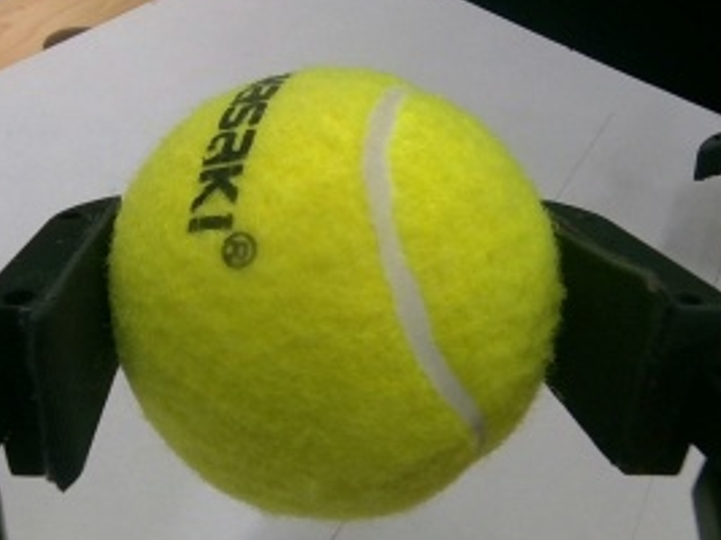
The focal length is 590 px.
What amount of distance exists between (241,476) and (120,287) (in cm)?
3.3

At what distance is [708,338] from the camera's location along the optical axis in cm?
8.1

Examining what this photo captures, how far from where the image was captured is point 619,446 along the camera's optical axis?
0.088 metres

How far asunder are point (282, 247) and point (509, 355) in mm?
34

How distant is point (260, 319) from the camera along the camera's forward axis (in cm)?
7.2

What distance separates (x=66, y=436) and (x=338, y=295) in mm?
43

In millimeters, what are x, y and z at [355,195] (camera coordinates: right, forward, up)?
(-1, 73, 9)

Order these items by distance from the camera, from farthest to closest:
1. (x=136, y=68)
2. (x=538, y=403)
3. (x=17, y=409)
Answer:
1. (x=136, y=68)
2. (x=538, y=403)
3. (x=17, y=409)

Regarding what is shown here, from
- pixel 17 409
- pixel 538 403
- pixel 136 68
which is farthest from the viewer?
pixel 136 68

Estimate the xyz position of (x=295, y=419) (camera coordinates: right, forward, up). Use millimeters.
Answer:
(-8, 73, -19)

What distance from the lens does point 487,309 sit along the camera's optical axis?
78mm

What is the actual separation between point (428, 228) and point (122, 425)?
0.582 ft

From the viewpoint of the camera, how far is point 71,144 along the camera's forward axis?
297mm

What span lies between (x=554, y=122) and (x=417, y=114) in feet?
1.174

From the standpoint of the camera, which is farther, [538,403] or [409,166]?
[538,403]

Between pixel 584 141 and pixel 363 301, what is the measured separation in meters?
0.373

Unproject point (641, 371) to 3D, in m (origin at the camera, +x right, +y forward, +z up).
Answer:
(0.037, 0.084, -0.014)

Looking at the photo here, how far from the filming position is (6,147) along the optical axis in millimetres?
285

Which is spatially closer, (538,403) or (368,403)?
(368,403)

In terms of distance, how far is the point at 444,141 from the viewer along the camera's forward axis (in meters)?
0.082

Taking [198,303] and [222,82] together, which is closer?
[198,303]

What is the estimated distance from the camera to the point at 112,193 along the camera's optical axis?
0.282m

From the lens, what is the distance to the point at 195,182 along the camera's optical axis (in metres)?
0.077
